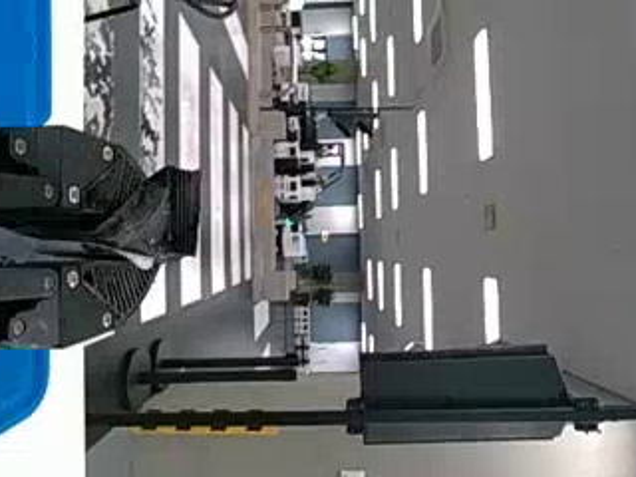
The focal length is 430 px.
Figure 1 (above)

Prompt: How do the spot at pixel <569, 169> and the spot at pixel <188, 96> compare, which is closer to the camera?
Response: The spot at pixel <569, 169>, it seems.

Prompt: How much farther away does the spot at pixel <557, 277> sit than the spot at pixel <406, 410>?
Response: 1.57 m more distance.

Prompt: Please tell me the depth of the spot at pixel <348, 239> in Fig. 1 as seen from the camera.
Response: 9.84 m.

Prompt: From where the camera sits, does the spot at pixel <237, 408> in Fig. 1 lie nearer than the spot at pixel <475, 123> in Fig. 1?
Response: Yep

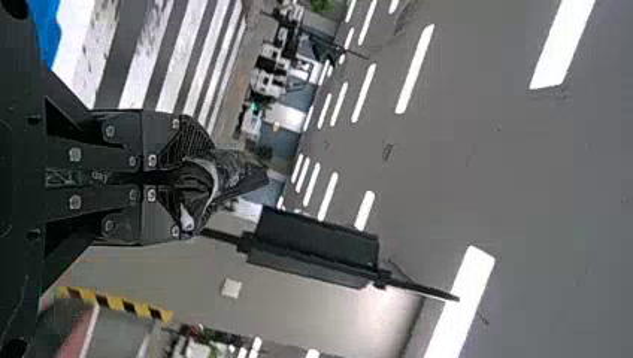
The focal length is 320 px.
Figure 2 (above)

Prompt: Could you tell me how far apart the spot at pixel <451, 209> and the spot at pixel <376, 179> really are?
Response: I get 1.76 m.

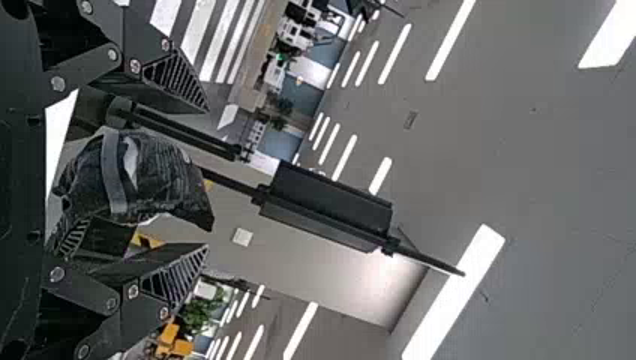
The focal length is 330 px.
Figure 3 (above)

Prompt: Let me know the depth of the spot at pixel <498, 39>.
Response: Looks like 3.03 m.

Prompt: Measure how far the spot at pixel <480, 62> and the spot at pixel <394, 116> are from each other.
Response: It's about 1.70 m.

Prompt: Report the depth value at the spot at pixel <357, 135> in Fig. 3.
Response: 6.21 m from the camera.

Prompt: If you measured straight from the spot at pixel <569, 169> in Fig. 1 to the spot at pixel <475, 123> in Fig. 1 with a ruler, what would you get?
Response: Somewhere around 1.67 m.

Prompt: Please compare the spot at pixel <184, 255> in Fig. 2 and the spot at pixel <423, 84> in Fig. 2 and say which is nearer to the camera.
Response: The spot at pixel <184, 255> in Fig. 2 is closer to the camera.

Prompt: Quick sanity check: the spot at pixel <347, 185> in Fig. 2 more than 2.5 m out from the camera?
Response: Yep

